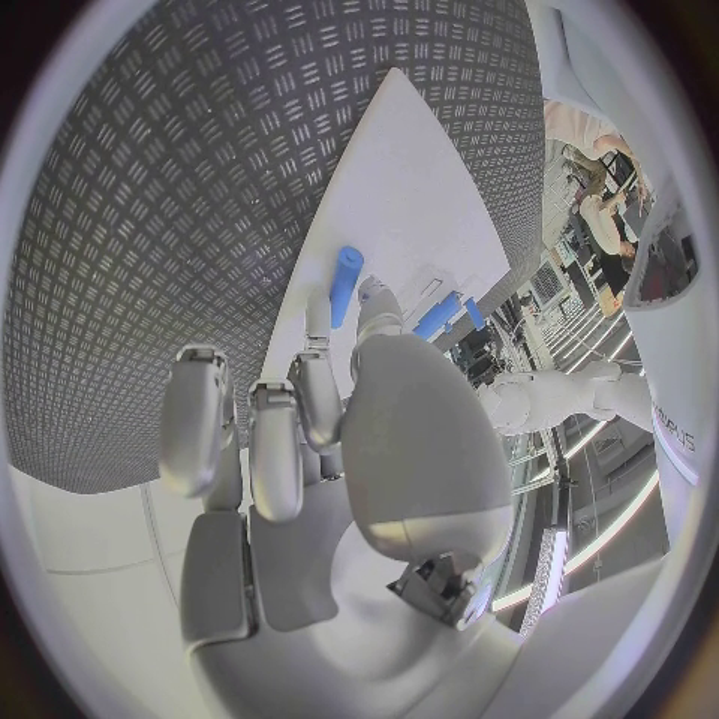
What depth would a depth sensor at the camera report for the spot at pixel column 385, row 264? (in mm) It's about 138 mm away.
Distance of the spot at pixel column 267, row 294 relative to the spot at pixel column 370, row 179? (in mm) Around 77 mm.
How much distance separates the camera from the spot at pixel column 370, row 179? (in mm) Roughly 81 mm.
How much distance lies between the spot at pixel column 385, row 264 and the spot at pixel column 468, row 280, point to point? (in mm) Close to 165 mm.
